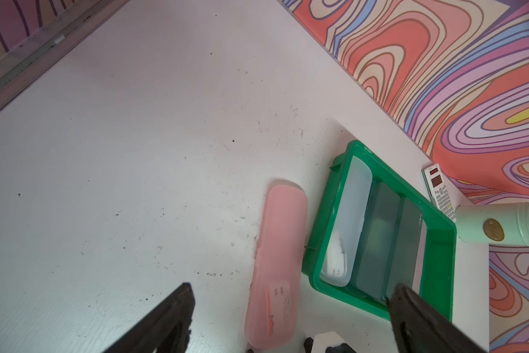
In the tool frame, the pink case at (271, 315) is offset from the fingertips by 3 cm left, 22 cm down and 12 cm forward.
